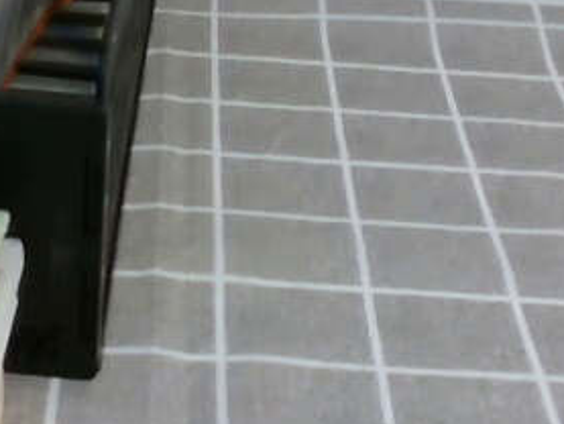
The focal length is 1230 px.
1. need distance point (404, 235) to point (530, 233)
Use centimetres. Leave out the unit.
4.6
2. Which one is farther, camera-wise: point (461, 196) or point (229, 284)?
point (461, 196)
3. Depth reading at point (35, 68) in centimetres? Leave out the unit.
50.9
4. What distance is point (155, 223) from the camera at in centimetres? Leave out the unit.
42.7
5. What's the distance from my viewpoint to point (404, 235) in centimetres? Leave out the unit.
44.1
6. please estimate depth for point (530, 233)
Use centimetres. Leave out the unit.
45.1
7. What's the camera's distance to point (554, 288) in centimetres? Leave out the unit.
42.5
